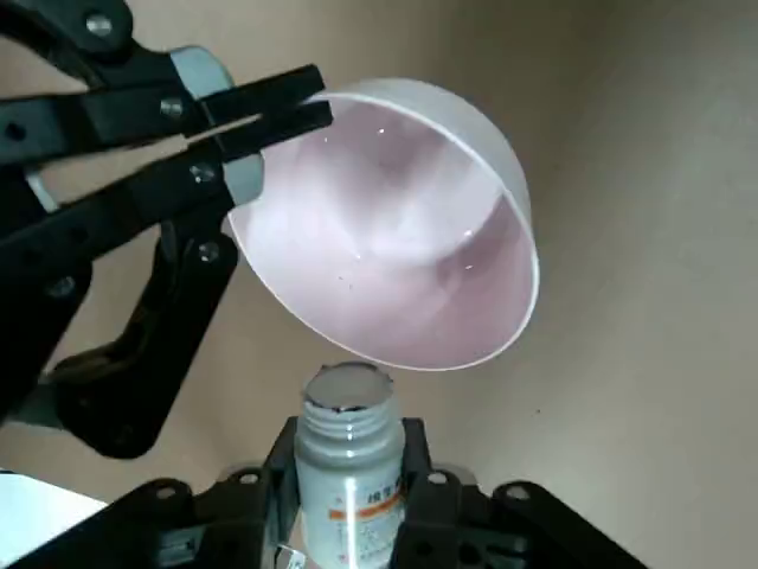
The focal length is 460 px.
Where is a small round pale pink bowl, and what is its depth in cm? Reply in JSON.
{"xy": [385, 230], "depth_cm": 24.7}
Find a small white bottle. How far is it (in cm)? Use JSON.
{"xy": [351, 435], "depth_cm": 12.1}
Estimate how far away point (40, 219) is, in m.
0.10
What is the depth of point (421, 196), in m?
0.24
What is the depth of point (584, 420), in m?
0.43
